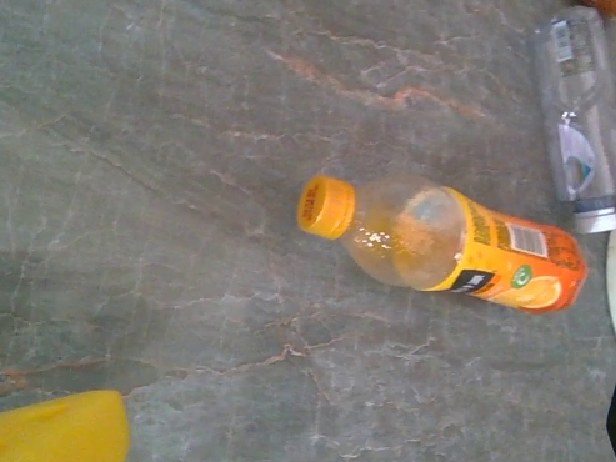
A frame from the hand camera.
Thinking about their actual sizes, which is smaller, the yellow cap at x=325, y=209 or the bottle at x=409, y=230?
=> the yellow cap
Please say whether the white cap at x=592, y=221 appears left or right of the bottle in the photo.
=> right
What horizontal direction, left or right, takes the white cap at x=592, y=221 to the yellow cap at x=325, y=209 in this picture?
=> left
